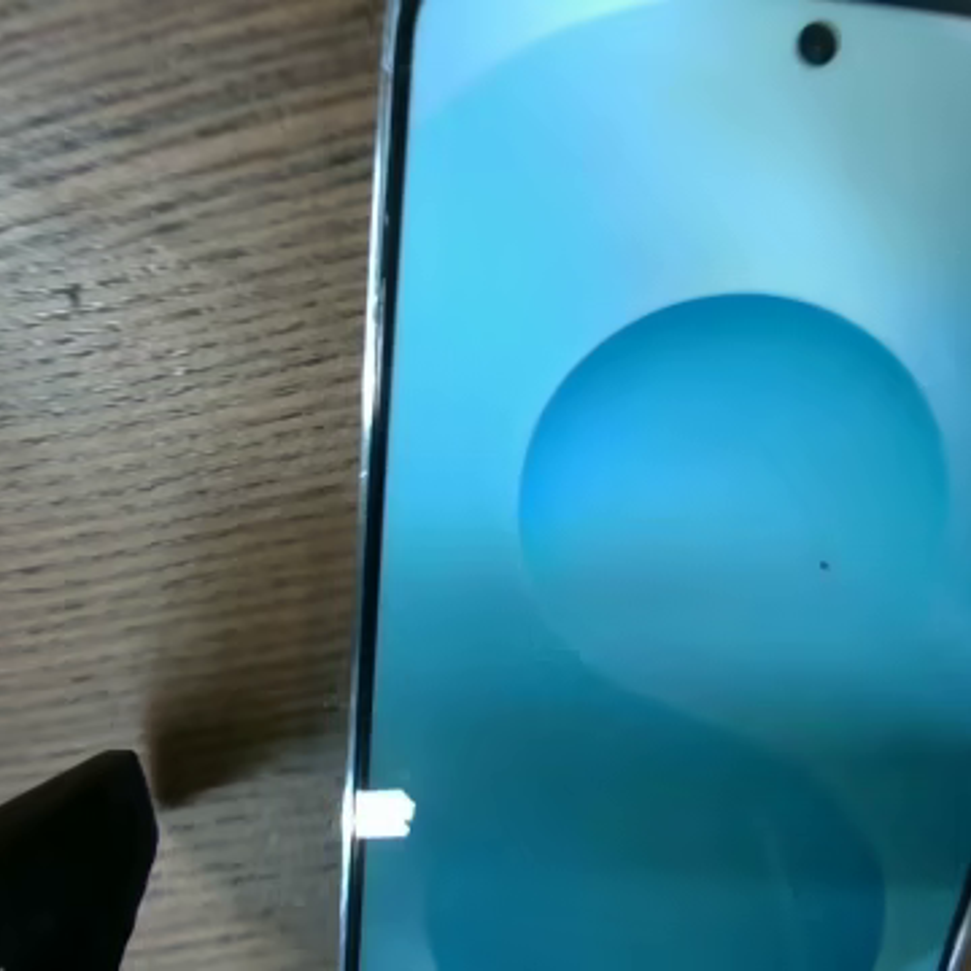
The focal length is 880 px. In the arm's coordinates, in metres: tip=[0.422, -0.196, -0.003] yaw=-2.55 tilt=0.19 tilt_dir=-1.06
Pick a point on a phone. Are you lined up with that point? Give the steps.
Phone: at (783, 230)
Going straight down, the gripper lands at: (575, 797)
Gap right in the picture ≈ 0.018 m
Gap up in the picture ≈ 0.059 m
Picture right, in the arm's axes = (cos(yaw), sin(yaw)) = (cos(-2.55), sin(-2.55)) = (-0.830, -0.558)
Picture up, in the arm's axes = (-sin(yaw), cos(yaw)) = (0.558, -0.830)
Move = gap right × picture right + gap up × picture up = 0.018 × (-0.830, -0.558) + 0.059 × (0.558, -0.830) = (0.018, -0.059) m
Goal = tip + move = (0.422, -0.196) + (0.018, -0.059) = (0.440, -0.255) m
Distance to move = √(0.018² + (-0.059)²) = 0.062 m
Lined up (within 0.02 m)? 0.062 ≥ 0.02, so no
